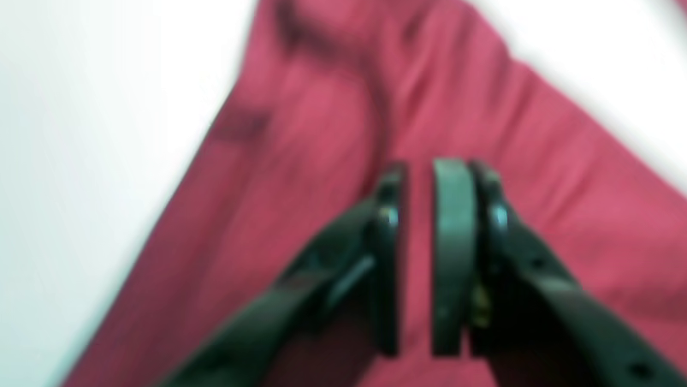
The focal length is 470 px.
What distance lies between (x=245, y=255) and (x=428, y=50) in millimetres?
121

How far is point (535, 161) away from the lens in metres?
0.21

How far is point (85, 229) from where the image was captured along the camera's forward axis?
0.600 feet

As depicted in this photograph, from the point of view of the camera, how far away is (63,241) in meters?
0.18

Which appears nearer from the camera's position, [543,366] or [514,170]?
[543,366]

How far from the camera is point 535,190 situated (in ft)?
0.68

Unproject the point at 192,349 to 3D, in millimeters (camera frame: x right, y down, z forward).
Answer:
(-53, 56, 176)

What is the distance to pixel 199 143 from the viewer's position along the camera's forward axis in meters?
0.19

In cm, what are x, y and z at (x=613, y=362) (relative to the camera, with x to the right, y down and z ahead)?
(3.6, 2.3, 5.6)

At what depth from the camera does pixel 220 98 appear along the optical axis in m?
0.20

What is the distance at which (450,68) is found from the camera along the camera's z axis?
0.22m

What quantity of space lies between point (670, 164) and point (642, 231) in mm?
42

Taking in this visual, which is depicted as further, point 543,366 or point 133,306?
point 133,306

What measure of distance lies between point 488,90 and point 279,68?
9.5 cm

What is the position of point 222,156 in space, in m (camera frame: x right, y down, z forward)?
(-0.045, -0.014, 0.194)

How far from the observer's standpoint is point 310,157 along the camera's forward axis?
197 mm

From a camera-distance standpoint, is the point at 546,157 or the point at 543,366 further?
the point at 546,157

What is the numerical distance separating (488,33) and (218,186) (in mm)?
142

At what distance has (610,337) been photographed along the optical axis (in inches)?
2.39

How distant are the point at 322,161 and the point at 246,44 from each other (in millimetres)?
58

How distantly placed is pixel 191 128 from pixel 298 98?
0.04m
